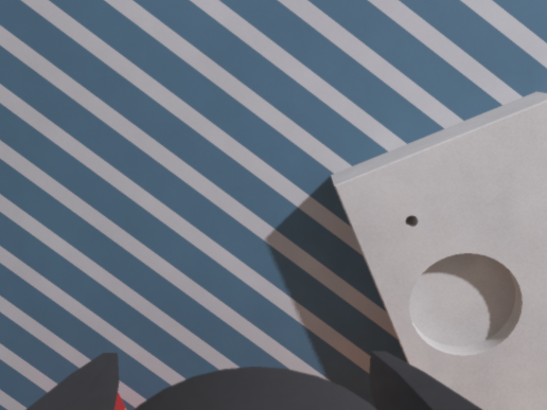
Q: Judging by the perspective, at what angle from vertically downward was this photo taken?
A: 14°
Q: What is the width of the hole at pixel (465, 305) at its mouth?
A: 4 centimetres
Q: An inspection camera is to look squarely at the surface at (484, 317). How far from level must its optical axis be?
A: 90°
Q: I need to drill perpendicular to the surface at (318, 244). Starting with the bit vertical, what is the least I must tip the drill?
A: 0°
